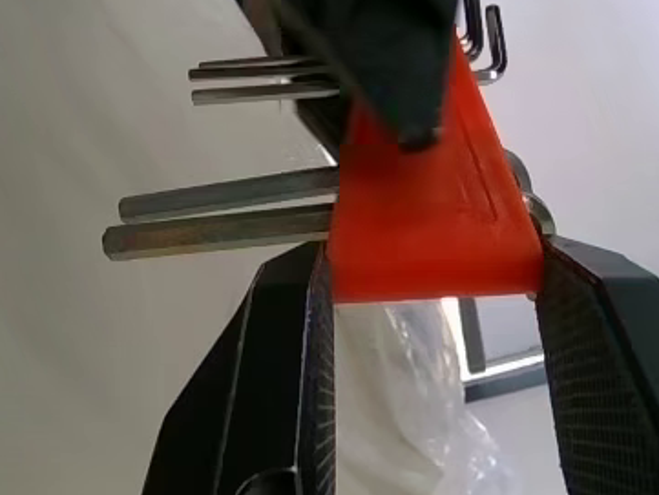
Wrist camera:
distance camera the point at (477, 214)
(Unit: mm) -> Estimated at 98 mm.
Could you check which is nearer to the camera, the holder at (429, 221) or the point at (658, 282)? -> It looks like the point at (658, 282) is nearer.
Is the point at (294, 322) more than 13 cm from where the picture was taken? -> no
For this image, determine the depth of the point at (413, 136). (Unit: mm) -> Depth: 94 mm.
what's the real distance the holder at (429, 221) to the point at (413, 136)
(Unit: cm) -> Roughly 1.2 cm.
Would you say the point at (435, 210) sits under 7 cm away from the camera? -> no
